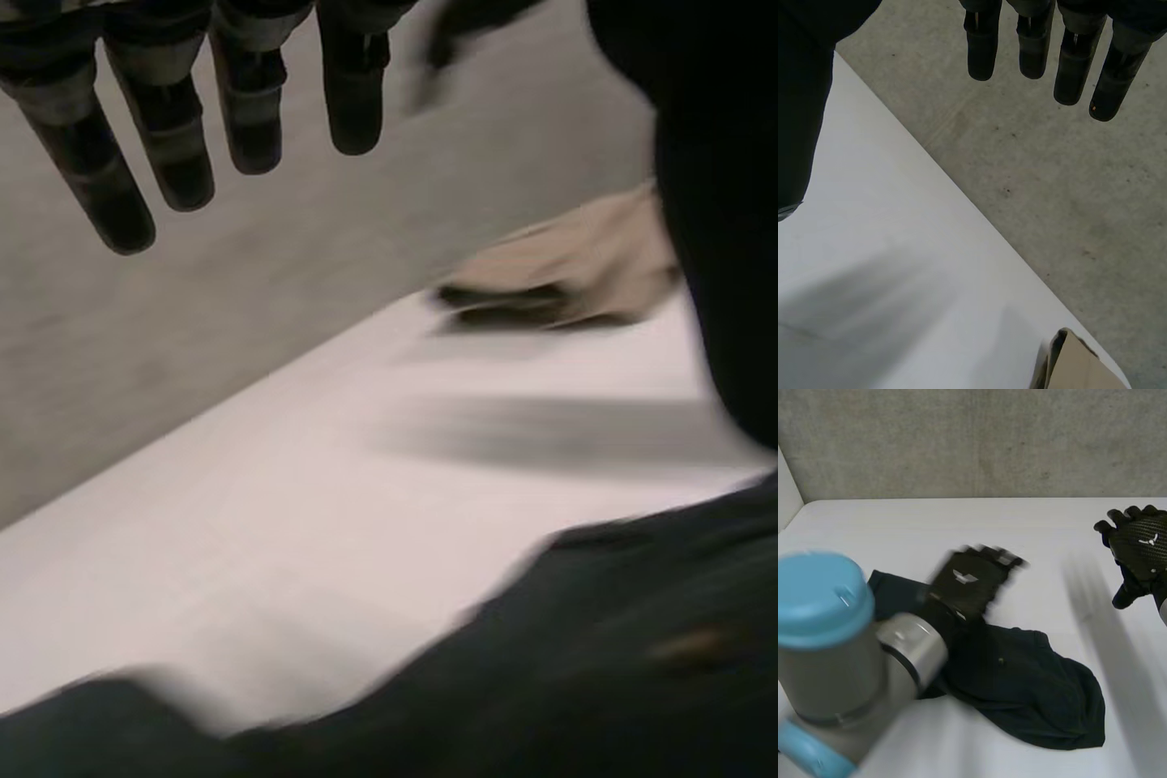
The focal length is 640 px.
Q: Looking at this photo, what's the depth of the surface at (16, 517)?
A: 630 millimetres
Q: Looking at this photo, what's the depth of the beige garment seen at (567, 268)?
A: 568 millimetres
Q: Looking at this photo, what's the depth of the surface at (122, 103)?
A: 689 millimetres
